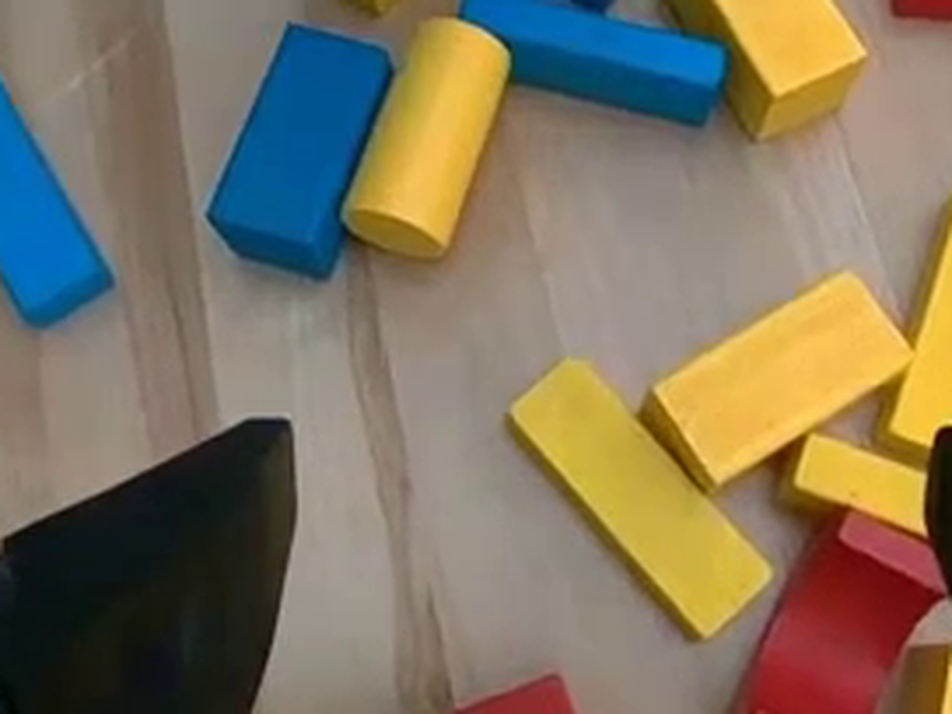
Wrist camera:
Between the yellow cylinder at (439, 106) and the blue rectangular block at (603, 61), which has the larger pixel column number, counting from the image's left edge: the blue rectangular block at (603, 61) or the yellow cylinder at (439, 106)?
The blue rectangular block
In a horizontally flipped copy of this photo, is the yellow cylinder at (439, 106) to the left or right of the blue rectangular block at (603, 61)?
Right
